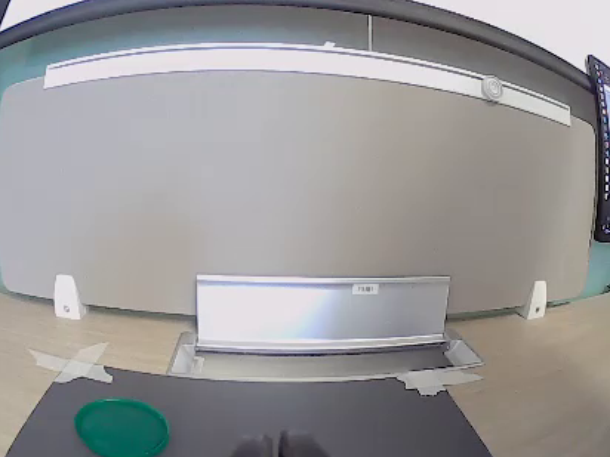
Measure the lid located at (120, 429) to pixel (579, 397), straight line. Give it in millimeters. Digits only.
460
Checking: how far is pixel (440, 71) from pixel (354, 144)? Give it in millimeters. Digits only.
152
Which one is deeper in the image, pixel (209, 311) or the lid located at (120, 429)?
pixel (209, 311)
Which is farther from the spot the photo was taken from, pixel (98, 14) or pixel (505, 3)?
pixel (505, 3)
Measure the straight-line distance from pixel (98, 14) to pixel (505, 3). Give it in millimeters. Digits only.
613
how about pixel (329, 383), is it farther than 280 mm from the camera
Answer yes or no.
Yes.
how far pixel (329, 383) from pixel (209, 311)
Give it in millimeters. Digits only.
172
